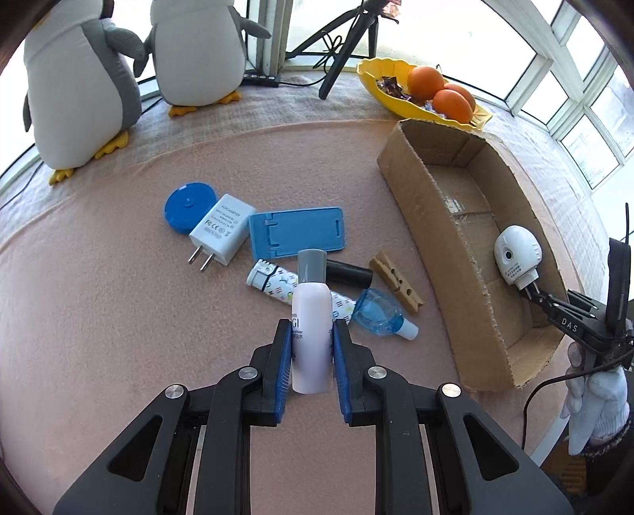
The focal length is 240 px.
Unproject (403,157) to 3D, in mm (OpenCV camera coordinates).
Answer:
(81, -94, 192)

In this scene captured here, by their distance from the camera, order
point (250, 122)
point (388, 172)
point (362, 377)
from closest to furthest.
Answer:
point (362, 377)
point (388, 172)
point (250, 122)

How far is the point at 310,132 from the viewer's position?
25.9 cm

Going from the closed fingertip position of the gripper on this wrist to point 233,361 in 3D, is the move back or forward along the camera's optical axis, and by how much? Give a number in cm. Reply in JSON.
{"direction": "forward", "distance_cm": 2.7}

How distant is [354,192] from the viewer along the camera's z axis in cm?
23.1

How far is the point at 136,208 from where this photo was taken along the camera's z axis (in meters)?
0.189

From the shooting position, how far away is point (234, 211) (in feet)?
0.584

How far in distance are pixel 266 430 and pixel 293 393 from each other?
0.035m

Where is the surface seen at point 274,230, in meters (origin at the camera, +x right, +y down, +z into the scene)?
(-0.029, -0.025, 0.183)

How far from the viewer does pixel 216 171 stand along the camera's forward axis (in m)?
0.218

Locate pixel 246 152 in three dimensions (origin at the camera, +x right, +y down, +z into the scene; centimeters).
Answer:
(-6.9, -11.7, 23.2)

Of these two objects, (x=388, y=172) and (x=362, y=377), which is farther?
(x=388, y=172)

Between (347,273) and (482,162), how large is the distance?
259 mm

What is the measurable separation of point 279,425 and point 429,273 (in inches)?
6.89

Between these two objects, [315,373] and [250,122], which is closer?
[315,373]

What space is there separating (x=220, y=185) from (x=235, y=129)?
0.304 ft

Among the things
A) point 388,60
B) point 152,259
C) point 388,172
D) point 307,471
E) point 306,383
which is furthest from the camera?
point 388,60

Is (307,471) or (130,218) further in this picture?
(130,218)

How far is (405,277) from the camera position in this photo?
203 mm

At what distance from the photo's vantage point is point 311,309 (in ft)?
0.366

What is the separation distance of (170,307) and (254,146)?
0.183 m

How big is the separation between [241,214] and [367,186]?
0.132 m

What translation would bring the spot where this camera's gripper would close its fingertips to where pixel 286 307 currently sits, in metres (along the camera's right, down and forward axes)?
(-0.019, -0.002, 0.048)

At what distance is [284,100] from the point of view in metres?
0.284

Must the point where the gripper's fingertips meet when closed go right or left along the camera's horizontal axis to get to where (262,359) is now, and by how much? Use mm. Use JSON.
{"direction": "left", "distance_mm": 19}

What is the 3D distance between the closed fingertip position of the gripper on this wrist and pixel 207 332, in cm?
8.4

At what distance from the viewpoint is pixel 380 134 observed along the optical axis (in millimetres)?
279
